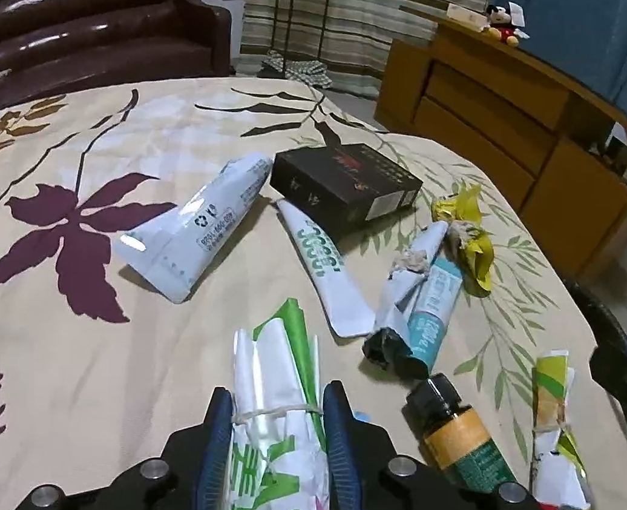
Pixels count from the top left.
In this photo, of the rolled green-and-white wrapper at column 277, row 444 and pixel column 551, row 455, the more distant one is pixel column 551, row 455.
Of pixel column 295, row 238 and the bed at column 28, row 358, the lower depth value goes to the bed at column 28, row 358.
From the lens, pixel column 445, row 86 is about 1465 millimetres away.
The range from the camera to pixel column 116, row 498 is 56 millimetres.
From the viewpoint of this photo, pixel column 518, row 241 is 248 millimetres away.
Between pixel column 196, row 138 and pixel column 325, row 297, the one lying at greater depth is pixel column 196, row 138.
The distance from the rolled green-and-white wrapper at column 277, row 444 to the bed at column 28, row 358 is 117 millimetres.
